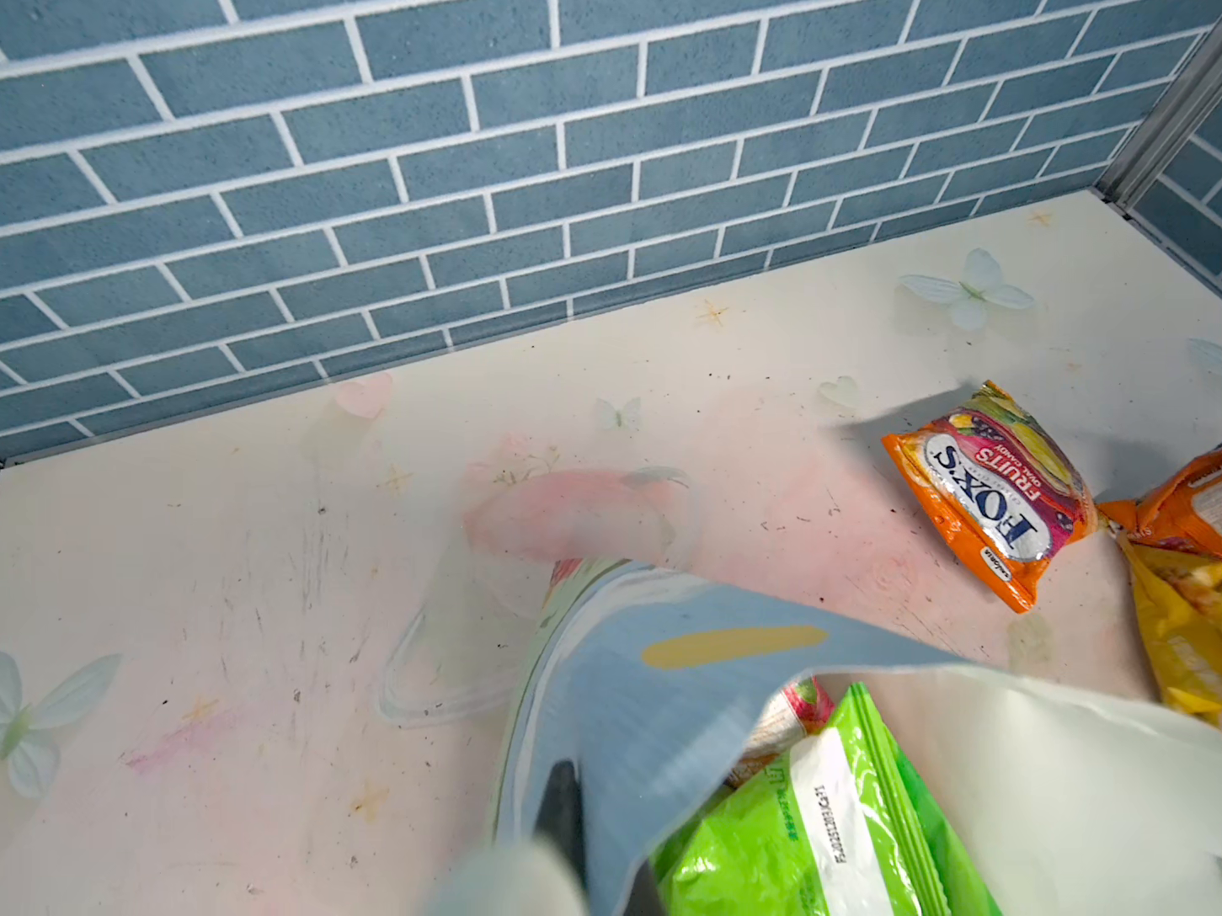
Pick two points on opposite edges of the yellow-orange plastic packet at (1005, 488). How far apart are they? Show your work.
Physical size ≈ 10.6 cm
Opposite edges: (940, 534), (1061, 450)
Size in the image = √((1061 - 940)² + (534 - 450)²) = 147 px
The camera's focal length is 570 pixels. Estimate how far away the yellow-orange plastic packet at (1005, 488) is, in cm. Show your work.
Depth = focal length × physical size / size in the image = 570 × 10.6 / 147 = 41.1 cm
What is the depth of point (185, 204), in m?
0.40
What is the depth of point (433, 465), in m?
0.48
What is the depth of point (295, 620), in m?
0.42
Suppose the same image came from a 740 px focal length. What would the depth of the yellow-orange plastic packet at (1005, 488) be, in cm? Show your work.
Depth = focal length × physical size / size in the image = 740 × 10.6 / 147 = 53.4 cm
